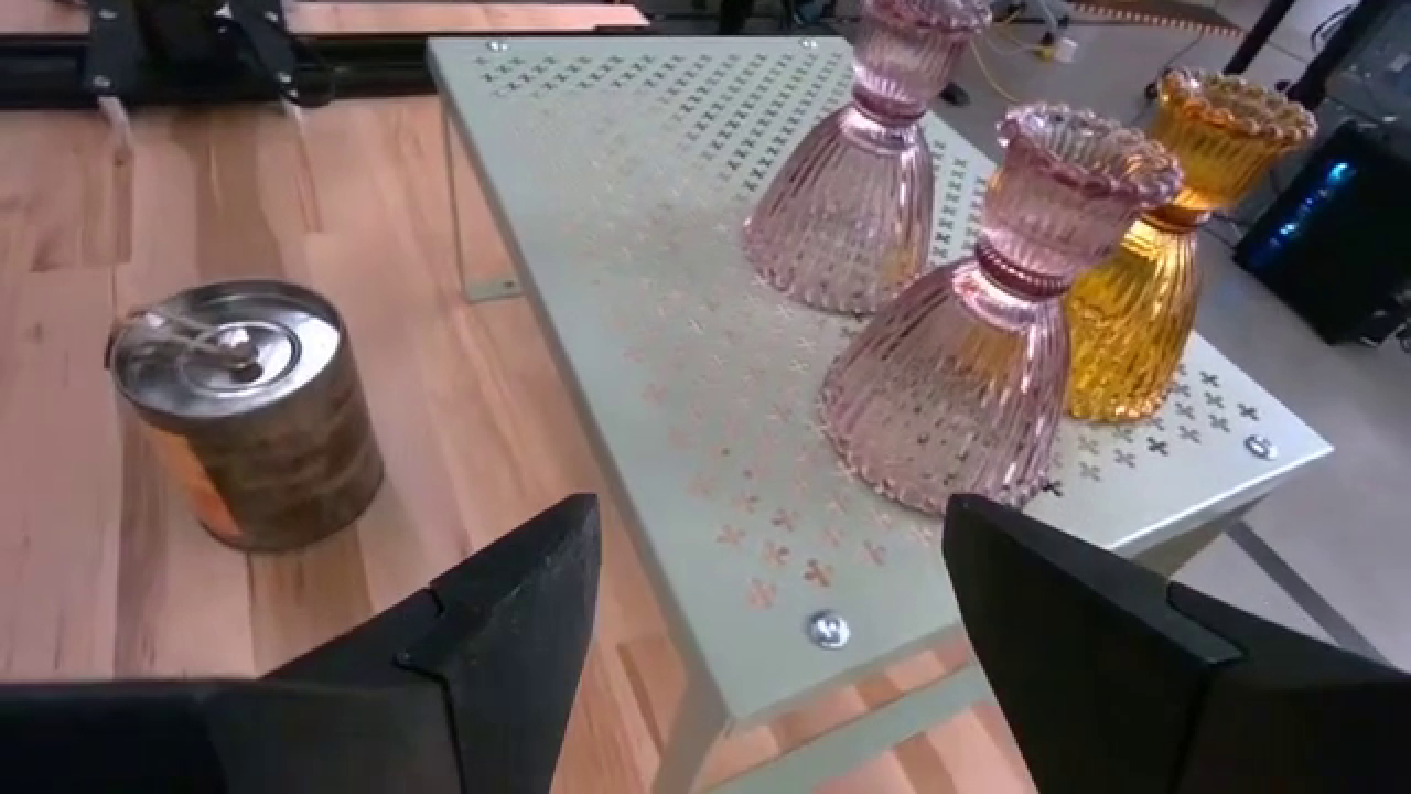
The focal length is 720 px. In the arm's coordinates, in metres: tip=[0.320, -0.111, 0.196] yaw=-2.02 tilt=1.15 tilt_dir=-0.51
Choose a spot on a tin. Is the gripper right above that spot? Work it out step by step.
Tin: pixel (232, 367)
Going straight down, the gripper lands at: (733, 675)
Gap right in the image ≈ -0.175 m
Gap up in the image ≈ 0.126 m
Image right, in the arm's axes = (cos(yaw), sin(yaw)) = (cos(-2.02), sin(-2.02)) = (-0.434, -0.901)
Image up, in the arm's axes = (-sin(yaw), cos(yaw)) = (0.901, -0.434)
Move = gap right × image right + gap up × image up = -0.175 × (-0.434, -0.901) + 0.126 × (0.901, -0.434) = (0.189, 0.103) m
Goal = tip + move = (0.320, -0.111) + (0.189, 0.103) = (0.509, -0.008) m
Length of the move = √(0.189² + 0.103²) = 0.215 m
Lined up (within 0.02 m)? 0.215 ≥ 0.02, so no
